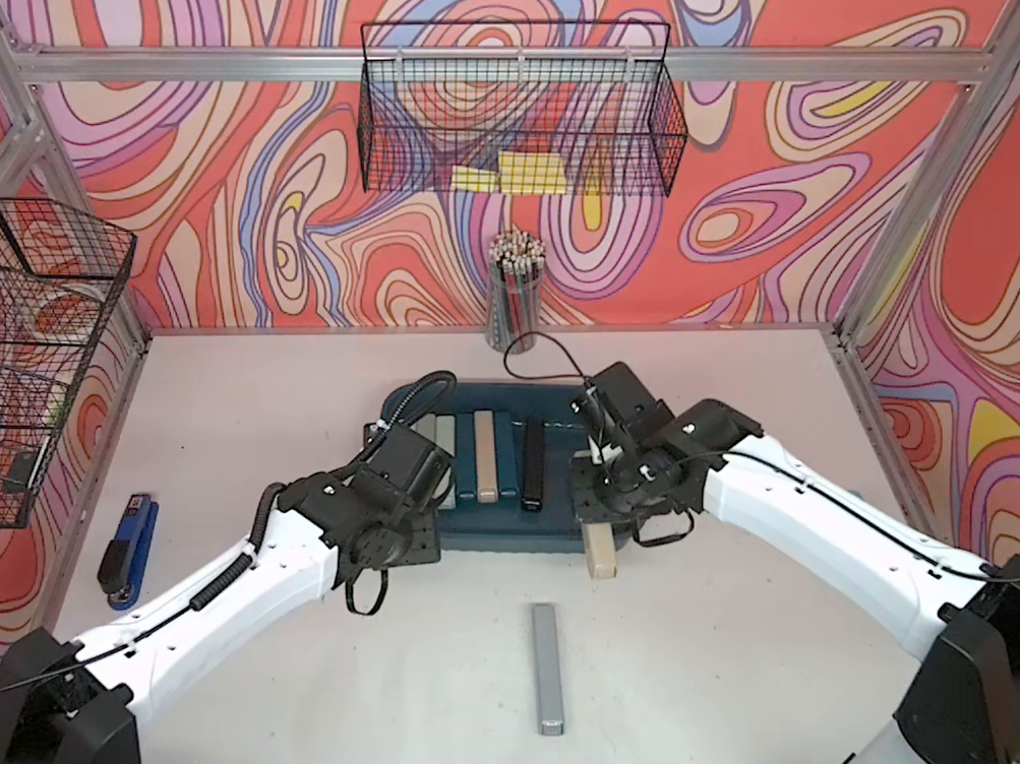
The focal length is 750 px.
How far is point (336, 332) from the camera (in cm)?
126.0
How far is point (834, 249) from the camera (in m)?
1.160
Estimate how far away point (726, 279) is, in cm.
119.6
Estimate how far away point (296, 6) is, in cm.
88.2
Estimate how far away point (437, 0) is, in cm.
88.4
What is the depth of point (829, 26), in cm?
91.1
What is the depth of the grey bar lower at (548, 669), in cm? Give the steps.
Real size: about 14.1 cm
Endpoints: (545, 604), (550, 734)
Apparent size = sqrt((550 - 545)^2 + (734 - 604)^2) = 130 px
Distance from the camera = focal length * real size / apparent size = 750 * 14.1 / 130 = 81.3 cm
